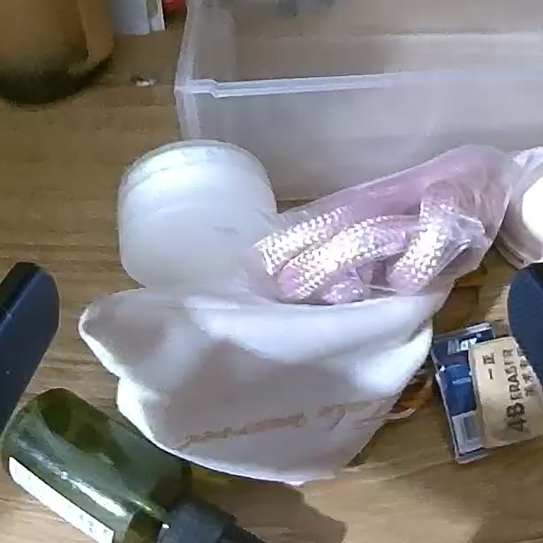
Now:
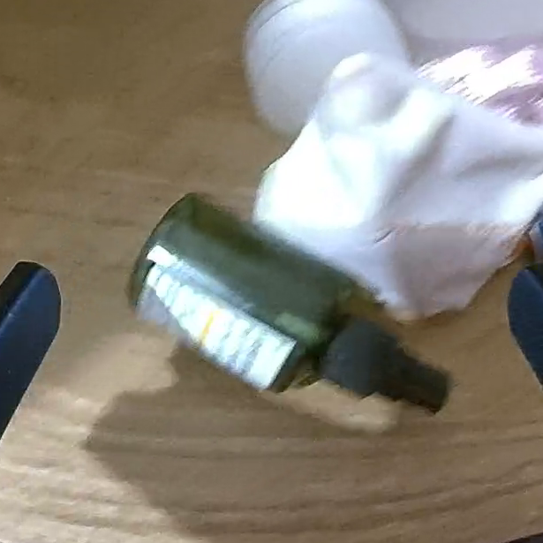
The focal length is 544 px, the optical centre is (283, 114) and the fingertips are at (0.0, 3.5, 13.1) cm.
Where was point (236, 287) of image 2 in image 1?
[68, 481]
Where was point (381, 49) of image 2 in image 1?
[239, 216]
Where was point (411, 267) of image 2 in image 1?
[245, 457]
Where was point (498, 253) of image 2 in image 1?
[362, 428]
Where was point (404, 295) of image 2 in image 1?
[257, 473]
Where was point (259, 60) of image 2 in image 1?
[122, 241]
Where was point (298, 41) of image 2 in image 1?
[148, 223]
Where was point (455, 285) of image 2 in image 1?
[313, 462]
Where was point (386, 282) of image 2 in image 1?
[229, 467]
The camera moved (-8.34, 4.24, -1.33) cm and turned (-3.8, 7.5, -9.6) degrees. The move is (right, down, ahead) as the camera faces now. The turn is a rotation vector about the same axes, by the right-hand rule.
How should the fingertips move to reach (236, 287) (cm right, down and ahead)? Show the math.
Same point in image 1: (68, 481)
Lens distortion: too large to triangulate
Depth by eye ≈ 13.2 cm
Right of the camera ≈ -1.2 cm
Down from the camera ≈ 4.4 cm
From the fingertips = (right, down, depth) - fingertips = (-1.2, 4.4, 13.2) - (0.0, 3.5, 13.1) = (-1.2, 0.9, 0.1) cm
Between the fingers? yes
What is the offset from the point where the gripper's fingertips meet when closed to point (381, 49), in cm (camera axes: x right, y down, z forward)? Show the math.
Same point in image 1: (239, 216)
Lens distortion: small
With the camera's turn undone = (239, 216) rotated by (3.8, -7.5, 9.6) degrees = (154, 166)
Shift in x = 154 - 381 = -227 px
Pixels from centre = 154 - 283 = -129 px
Depth = (focal length × move right - pixels from centre × move ahead) / shift = (544 × (-8.34) - (-129) × (-1.33)) / (-227) = (-4536.96 - 171.57) / (-227) = -4708.53 / (-227) = 20.7 cm
Right of the camera = (x - centre x) × depth / focal length = (381 - 283) × 20.7 / 544 = 3.7 cm
Down from the camera = (y - centre y) × depth / focal length = (49 - 114) × 20.7 / 544 = -2.5 cm
From the fingertips = (right, down, depth) - fingertips = (3.7, -2.5, 20.7) - (0.0, 3.5, 13.1) = (3.7, -6.0, 7.6) cm
Between the fingers? no
